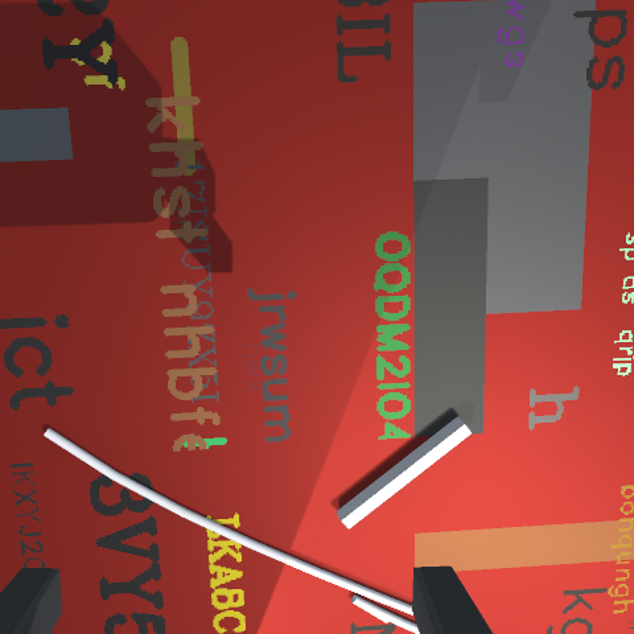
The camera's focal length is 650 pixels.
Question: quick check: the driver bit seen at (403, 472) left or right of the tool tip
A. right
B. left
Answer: A

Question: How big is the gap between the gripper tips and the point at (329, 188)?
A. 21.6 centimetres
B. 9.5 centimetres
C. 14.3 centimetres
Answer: C

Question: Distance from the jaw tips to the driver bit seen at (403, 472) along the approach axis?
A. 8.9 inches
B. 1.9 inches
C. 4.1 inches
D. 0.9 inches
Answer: C

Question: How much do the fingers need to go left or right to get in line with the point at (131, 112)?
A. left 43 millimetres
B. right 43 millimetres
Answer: A

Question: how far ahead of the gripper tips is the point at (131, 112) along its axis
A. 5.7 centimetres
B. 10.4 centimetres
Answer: B

